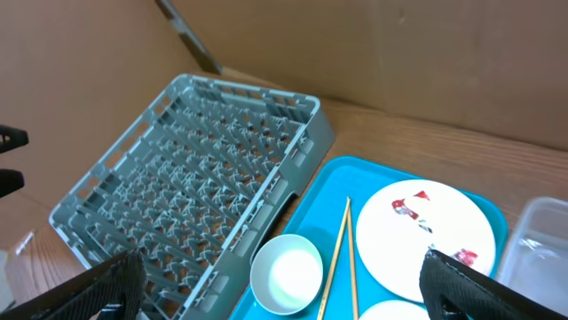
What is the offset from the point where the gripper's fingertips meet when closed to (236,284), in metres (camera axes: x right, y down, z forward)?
(-0.075, 0.176, 0.386)

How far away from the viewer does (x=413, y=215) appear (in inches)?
17.10

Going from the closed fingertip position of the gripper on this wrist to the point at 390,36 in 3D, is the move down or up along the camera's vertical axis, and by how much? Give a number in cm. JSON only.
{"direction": "up", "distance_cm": 22.5}

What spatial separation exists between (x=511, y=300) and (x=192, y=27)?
89.7 cm

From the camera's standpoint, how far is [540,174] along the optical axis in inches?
17.13

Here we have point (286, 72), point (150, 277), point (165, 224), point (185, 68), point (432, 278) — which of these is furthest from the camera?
point (185, 68)

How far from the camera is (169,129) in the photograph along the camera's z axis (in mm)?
787

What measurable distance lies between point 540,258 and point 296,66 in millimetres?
539

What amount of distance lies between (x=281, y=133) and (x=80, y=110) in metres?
0.605

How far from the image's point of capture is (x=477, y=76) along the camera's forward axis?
41.8cm

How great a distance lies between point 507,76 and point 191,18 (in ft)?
2.358

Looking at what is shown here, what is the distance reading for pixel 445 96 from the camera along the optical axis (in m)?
0.482

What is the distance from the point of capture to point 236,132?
676mm

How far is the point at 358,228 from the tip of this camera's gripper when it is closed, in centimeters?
39.6

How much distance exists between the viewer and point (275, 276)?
0.485 meters

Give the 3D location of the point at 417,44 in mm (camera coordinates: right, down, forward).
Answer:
(205, -171, 432)

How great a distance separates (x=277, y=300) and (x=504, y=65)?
47.0 cm

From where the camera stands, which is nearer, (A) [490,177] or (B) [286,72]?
(A) [490,177]

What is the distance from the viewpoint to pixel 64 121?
0.794 metres

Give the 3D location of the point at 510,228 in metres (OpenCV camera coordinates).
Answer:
(0.324, 0.099, 0.404)

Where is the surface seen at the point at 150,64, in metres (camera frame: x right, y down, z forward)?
(-0.426, -0.306, 0.933)

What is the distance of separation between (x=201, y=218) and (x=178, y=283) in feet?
0.436

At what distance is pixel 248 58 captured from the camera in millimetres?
760

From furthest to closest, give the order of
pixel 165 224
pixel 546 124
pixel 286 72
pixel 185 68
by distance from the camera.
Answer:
pixel 185 68 > pixel 286 72 > pixel 165 224 > pixel 546 124

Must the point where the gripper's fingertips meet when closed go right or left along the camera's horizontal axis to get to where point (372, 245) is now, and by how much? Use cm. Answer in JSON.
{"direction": "right", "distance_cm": 14.1}

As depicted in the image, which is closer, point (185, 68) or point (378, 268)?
point (378, 268)

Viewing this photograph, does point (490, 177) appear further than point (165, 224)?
No
